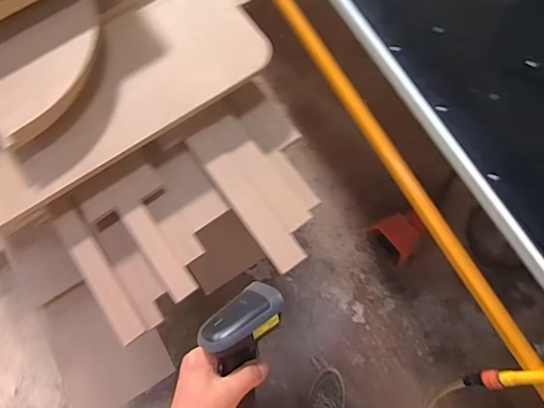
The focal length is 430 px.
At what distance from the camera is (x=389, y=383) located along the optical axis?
146.8 cm

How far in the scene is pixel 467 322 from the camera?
1532 millimetres

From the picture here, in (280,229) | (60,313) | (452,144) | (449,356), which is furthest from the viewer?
(449,356)

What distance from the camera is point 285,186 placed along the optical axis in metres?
0.782

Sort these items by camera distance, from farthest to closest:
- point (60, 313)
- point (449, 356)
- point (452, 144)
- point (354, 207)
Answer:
point (354, 207) > point (449, 356) > point (60, 313) > point (452, 144)

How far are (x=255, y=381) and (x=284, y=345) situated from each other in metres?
1.092

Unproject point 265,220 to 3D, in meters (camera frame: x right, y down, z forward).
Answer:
(-0.012, 0.028, 0.760)

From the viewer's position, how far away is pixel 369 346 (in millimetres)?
1487

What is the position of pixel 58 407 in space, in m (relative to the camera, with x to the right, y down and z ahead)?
(-0.715, 0.676, 1.463)

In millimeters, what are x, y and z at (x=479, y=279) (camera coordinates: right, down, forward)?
(364, 130, 792)

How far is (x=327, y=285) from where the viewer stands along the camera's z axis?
61.25 inches

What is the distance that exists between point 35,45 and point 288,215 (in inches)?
20.76

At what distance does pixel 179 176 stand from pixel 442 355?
1.129 m

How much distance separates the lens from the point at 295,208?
0.770 metres

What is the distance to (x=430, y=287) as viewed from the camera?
1.544 meters

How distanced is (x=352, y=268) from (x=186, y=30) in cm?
105.7

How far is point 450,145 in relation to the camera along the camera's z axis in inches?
26.29

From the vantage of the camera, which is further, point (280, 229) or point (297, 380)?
point (297, 380)

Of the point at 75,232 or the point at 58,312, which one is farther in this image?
the point at 58,312

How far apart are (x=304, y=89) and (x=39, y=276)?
1.066 m

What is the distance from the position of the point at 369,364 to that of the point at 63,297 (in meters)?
0.984

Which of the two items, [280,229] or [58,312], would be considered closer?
[280,229]

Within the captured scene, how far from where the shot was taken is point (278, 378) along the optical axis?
1472 millimetres
